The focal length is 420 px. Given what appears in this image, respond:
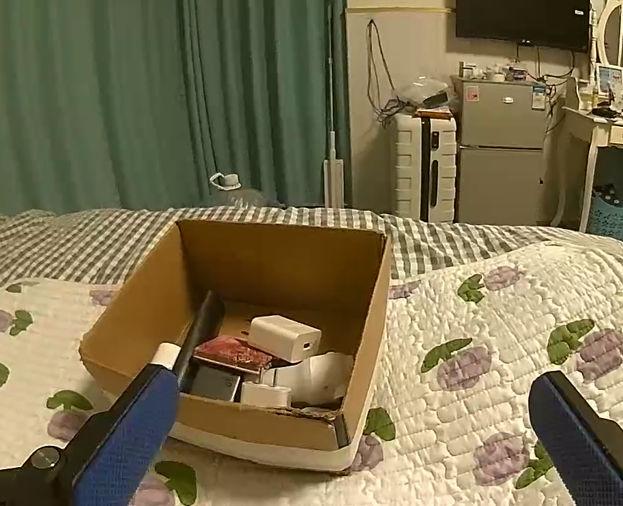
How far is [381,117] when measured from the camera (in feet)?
6.962

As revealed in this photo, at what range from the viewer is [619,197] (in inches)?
67.42

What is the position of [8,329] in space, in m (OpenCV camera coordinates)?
(-0.386, 0.096, 0.424)

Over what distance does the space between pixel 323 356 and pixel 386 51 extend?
2004 millimetres

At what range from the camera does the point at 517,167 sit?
1.734 metres

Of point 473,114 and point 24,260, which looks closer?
point 24,260

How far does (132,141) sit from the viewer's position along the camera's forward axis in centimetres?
175.2

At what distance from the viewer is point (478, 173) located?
69.61 inches

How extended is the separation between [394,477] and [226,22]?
236.2 cm

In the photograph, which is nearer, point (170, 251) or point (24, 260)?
point (170, 251)

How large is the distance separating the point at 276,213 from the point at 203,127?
1.873 meters

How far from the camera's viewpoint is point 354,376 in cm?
26.1

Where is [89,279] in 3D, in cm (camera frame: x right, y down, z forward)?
(-30.9, 3.7, 52.5)

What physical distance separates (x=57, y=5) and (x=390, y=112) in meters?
1.663

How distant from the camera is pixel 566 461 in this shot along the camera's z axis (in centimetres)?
7.5

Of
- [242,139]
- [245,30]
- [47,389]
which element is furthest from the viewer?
[242,139]

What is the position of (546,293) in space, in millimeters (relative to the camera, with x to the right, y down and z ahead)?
(213, 38, 339)

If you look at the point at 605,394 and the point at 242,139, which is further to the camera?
the point at 242,139

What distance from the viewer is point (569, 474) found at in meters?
0.073

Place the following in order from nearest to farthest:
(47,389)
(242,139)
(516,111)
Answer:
1. (47,389)
2. (516,111)
3. (242,139)

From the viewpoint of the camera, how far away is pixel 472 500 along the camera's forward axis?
245mm

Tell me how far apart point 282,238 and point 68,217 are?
55.4 centimetres

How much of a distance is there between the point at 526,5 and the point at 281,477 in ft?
7.308
